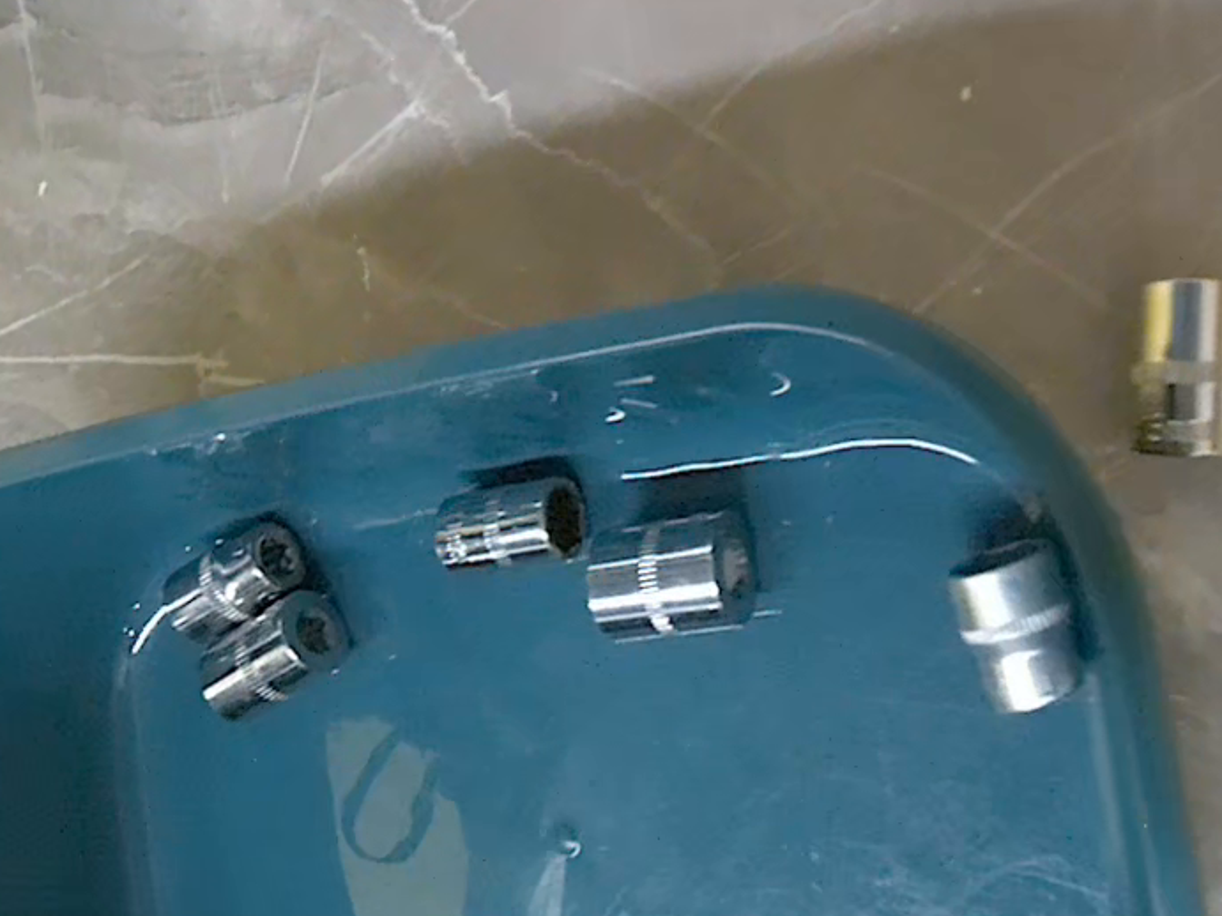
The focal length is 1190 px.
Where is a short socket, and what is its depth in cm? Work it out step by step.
Location: (1014, 605)
Edges: (994, 551), (1045, 704)
Apparent span = √((1045 − 994)² + (704 − 551)²) = 161 px
Actual span ≈ 2.5 cm
Distance = focal length × actual span ÷ apparent span = 1190 × 2.5 ÷ 161 = 18.5 cm
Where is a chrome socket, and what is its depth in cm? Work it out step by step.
Location: (283, 649)
Edges: (204, 699), (338, 613)
Apparent span = √((338 − 204)² + (699 − 613)²) = 159 px
Actual span ≈ 3.2 cm
Distance = focal length × actual span ÷ apparent span = 1190 × 3.2 ÷ 159 = 23.9 cm
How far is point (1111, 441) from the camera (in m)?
0.202
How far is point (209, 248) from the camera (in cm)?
27.0
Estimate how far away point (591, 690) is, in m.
0.234
